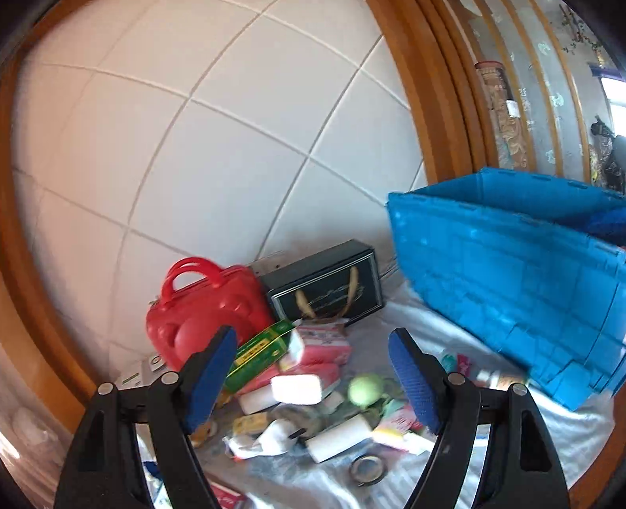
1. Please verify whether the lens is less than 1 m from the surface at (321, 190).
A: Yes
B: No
A
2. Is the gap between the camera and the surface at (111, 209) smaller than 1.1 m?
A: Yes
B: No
A
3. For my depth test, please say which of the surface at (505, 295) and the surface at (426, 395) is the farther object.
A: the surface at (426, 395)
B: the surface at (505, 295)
B
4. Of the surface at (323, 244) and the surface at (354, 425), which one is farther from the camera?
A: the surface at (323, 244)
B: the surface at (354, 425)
A
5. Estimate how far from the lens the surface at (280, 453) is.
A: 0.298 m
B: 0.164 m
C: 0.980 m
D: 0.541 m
A
